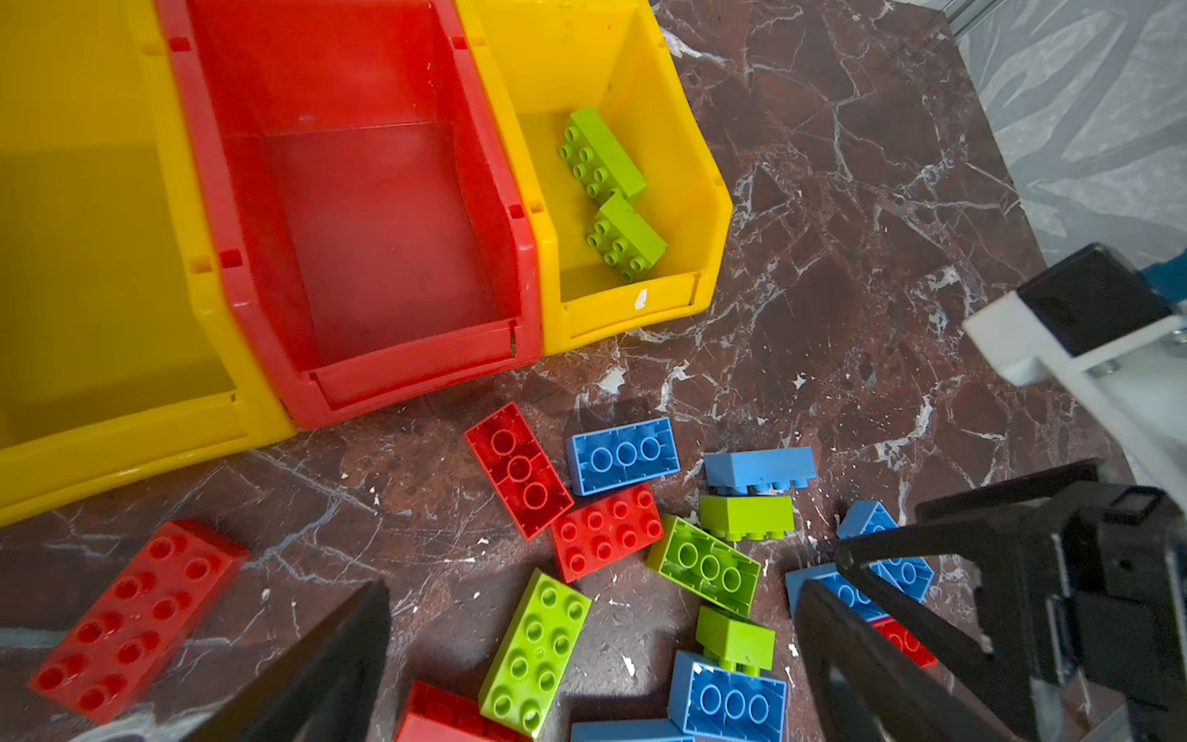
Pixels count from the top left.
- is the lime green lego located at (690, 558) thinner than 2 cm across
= No.
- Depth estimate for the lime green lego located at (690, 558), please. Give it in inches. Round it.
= 10
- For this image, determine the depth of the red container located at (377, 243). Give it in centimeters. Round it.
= 25
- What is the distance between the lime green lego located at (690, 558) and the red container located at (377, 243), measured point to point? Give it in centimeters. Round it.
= 26
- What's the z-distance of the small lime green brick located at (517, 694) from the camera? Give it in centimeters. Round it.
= 21
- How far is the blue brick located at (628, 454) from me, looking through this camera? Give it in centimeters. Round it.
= 25
